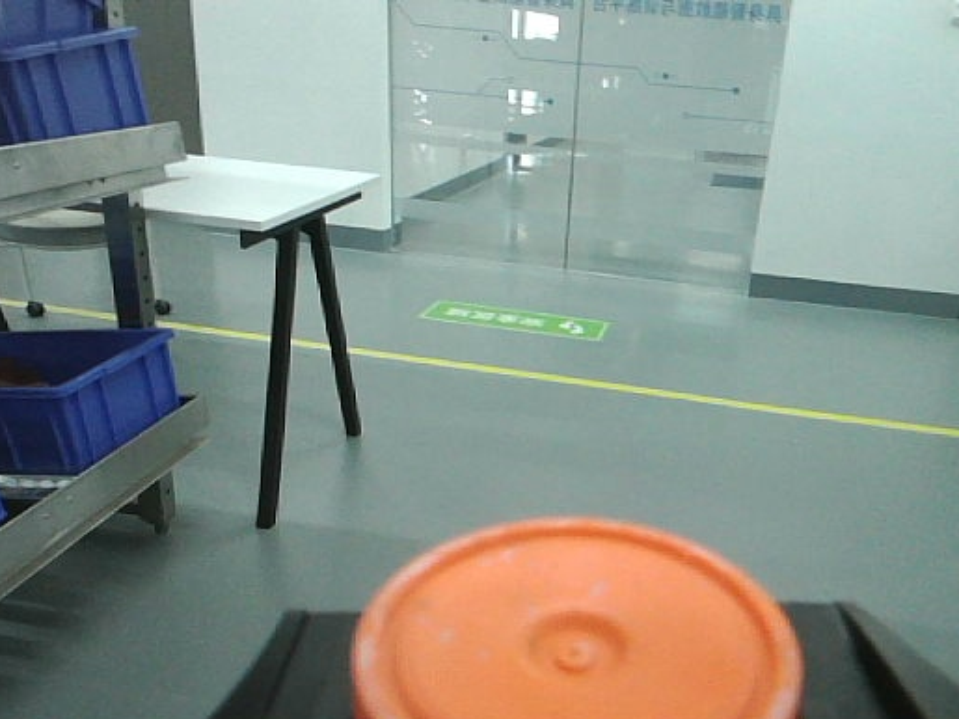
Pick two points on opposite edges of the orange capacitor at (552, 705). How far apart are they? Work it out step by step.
True size: about 4.0 cm
Edges: (354, 705), (801, 705)
Size in the image = 801 - 354 = 447 px
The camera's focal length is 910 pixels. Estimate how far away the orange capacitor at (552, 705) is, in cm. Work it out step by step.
Distance from the camera = focal length * true size / size in the image = 910 * 4.0 / 447 = 8.1 cm
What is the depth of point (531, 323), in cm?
379.9
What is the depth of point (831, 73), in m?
4.06
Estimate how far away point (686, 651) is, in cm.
8.6
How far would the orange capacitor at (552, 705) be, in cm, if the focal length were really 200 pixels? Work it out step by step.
Distance from the camera = focal length * true size / size in the image = 200 * 4.0 / 447 = 1.8 cm
